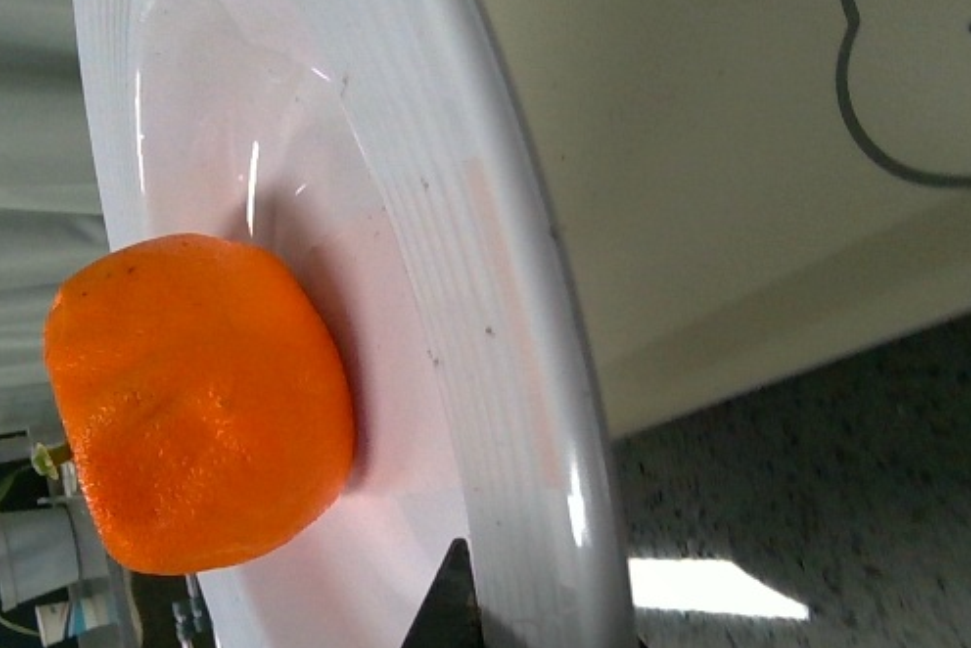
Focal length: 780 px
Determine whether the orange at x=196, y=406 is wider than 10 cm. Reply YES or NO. NO
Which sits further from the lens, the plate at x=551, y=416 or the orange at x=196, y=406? orange
